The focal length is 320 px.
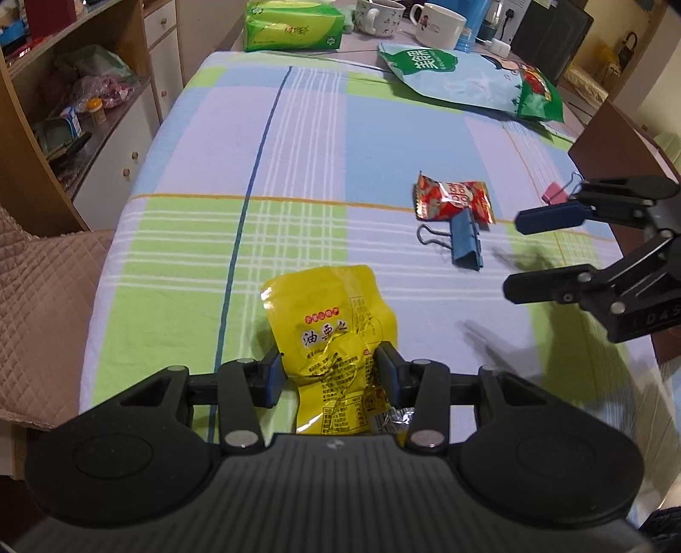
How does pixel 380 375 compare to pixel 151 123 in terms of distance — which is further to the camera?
pixel 151 123

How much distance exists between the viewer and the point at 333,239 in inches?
8.39

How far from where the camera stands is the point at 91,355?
5.78 inches

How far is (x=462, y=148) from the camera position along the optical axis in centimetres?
29.6

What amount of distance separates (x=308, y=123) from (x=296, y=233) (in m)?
0.128

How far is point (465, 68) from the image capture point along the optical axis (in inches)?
13.35

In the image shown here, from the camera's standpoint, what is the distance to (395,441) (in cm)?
6.0

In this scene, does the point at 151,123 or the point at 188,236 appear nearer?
the point at 188,236

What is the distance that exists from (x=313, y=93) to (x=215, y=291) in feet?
0.786

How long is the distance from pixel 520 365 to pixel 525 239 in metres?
0.120

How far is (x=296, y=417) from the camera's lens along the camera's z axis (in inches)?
5.92

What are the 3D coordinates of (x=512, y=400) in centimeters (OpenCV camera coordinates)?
(5.3, 3.9, 7.8)

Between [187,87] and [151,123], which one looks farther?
[151,123]

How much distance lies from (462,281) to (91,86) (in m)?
1.029

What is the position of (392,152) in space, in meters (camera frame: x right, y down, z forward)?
(0.052, -0.108, 0.270)

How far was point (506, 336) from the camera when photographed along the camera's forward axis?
0.199 metres

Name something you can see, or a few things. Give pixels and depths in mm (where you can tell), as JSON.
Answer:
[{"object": "red snack packet", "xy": [453, 199], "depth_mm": 231}, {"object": "pink binder clip", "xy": [553, 194], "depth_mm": 281}, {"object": "crinkled yellow snack packet", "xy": [332, 327], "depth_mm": 144}, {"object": "blue binder clip", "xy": [466, 244], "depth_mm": 216}, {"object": "brown container wall", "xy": [608, 132]}, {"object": "large light-blue bag", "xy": [468, 72], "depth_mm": 337}]

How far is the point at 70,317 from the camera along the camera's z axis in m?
0.410
